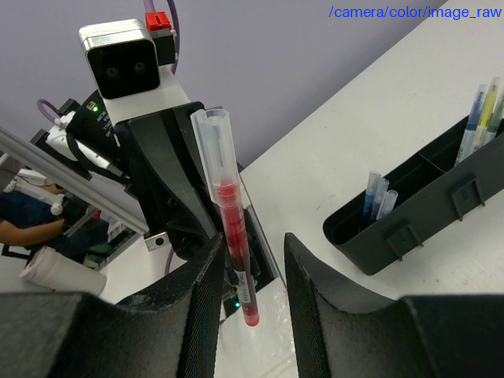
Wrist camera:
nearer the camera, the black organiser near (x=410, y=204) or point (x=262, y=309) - the black organiser near (x=410, y=204)
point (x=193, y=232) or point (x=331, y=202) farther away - point (x=331, y=202)
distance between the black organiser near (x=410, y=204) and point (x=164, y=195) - 28.5 cm
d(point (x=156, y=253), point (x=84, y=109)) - 59.1 cm
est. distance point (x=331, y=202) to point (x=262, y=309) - 22.0 cm
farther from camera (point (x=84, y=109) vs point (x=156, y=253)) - point (x=156, y=253)
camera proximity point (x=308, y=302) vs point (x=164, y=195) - point (x=308, y=302)
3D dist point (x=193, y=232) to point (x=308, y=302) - 13.8 cm
